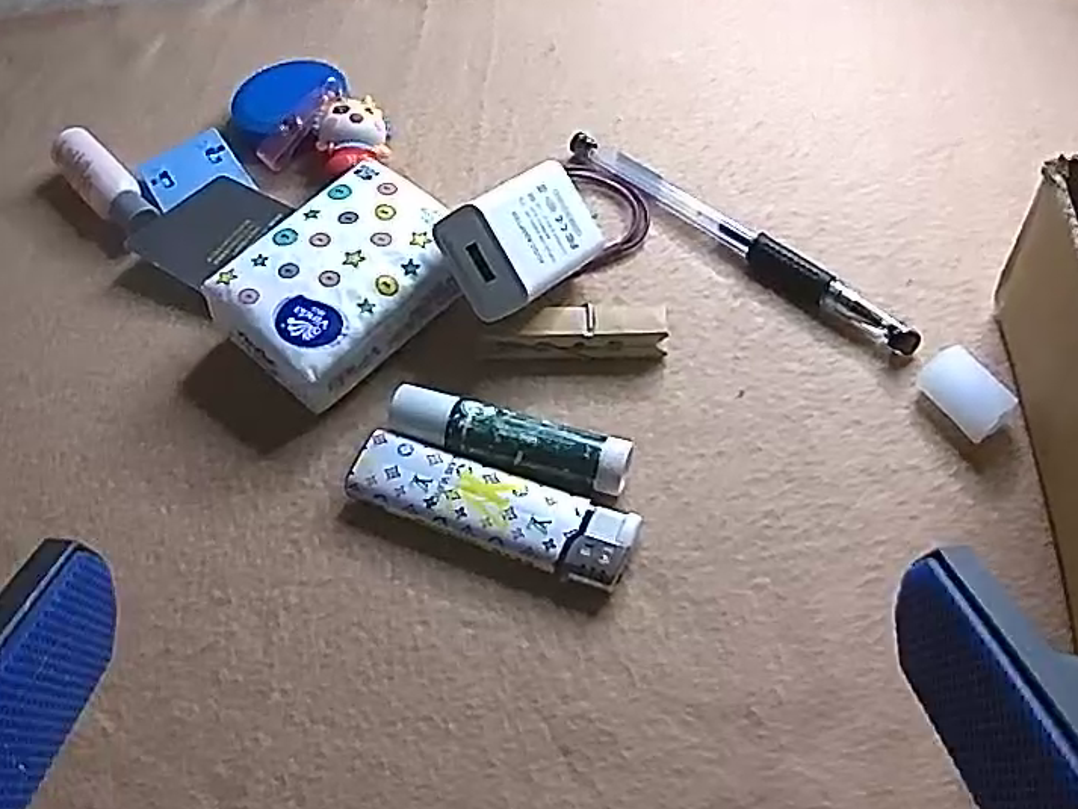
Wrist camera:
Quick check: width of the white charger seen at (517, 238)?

4.8 centimetres

